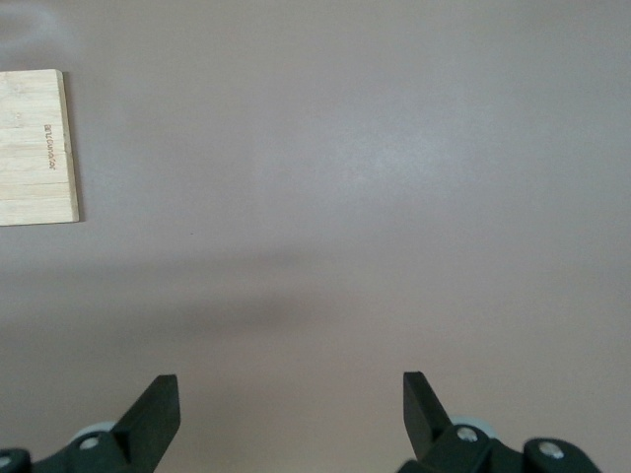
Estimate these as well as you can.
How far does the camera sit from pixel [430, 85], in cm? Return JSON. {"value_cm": 59}
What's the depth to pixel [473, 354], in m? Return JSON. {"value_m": 0.63}
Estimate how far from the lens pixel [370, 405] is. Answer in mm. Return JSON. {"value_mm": 646}
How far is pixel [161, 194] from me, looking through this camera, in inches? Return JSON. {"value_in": 24}
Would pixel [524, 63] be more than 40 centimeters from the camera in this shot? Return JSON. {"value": true}
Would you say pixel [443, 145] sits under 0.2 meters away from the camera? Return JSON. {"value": false}
